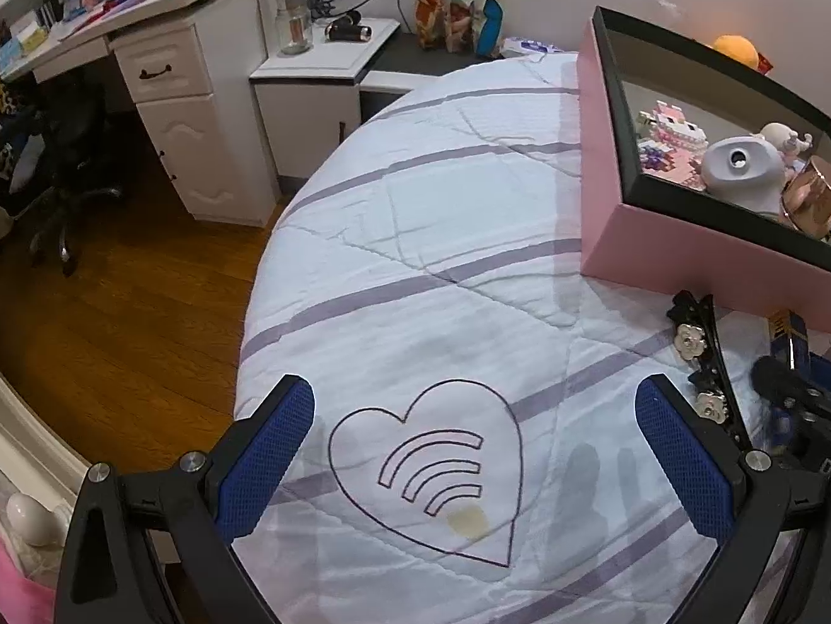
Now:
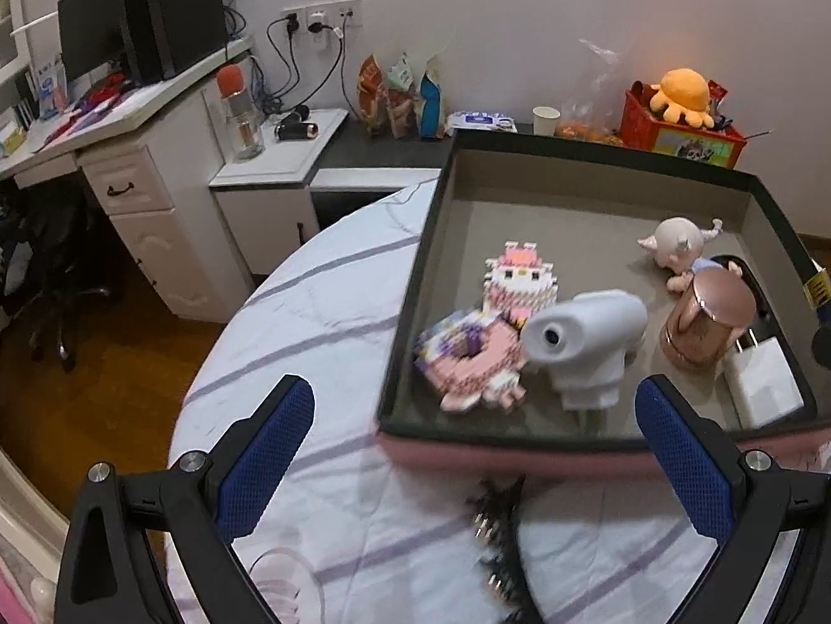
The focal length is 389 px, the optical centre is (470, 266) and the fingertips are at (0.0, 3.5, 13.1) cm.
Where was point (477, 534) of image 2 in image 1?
[681, 350]
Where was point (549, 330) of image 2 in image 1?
[736, 153]
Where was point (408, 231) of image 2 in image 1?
[548, 83]
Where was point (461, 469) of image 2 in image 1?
[667, 274]
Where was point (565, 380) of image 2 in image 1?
[743, 203]
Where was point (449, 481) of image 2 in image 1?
[645, 295]
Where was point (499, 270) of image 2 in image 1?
[662, 116]
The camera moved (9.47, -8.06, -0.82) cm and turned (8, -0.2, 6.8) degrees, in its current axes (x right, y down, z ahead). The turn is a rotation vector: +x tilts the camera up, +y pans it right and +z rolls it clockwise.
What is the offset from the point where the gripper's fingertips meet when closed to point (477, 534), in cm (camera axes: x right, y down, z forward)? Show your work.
In image 1: (681, 350)
Lens distortion: too large to triangulate
Depth by eye: about 15.1 cm
Right of the camera: about 0.3 cm
Down from the camera: about 12.6 cm
From the fingertips = (right, down, depth) - fingertips = (0.3, 12.6, 15.1) - (0.0, 3.5, 13.1) = (0.3, 9.1, 2.0) cm
Would closing now pinch that exact spot? no
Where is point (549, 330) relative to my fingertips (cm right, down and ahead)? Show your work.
In image 1: (736, 153)
Lens distortion: too large to triangulate
Depth by eye: about 17.8 cm
Right of the camera = (x - centre x) * depth / focal length = (549 - 470) * 17.8 / 389 = 3.6 cm
Down from the camera = (y - centre y) * depth / focal length = (330 - 266) * 17.8 / 389 = 2.9 cm
From the fingertips = (right, down, depth) - fingertips = (3.6, 2.9, 17.8) - (0.0, 3.5, 13.1) = (3.6, -0.6, 4.7) cm
Would closing now pinch that exact spot? no
